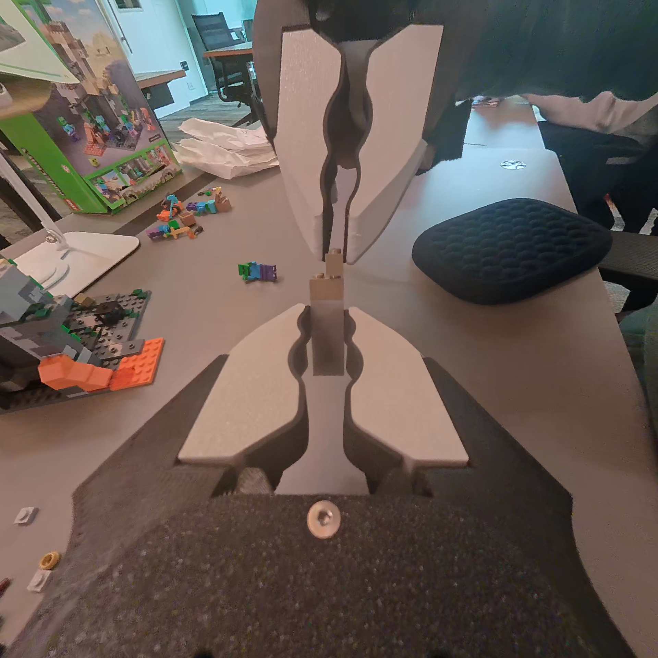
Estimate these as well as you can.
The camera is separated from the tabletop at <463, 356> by 9 in.
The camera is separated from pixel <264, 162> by 20 in.
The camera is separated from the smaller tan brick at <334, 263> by 5 in.
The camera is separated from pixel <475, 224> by 12 in.
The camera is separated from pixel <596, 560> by 5 in.
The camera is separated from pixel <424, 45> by 4 in.
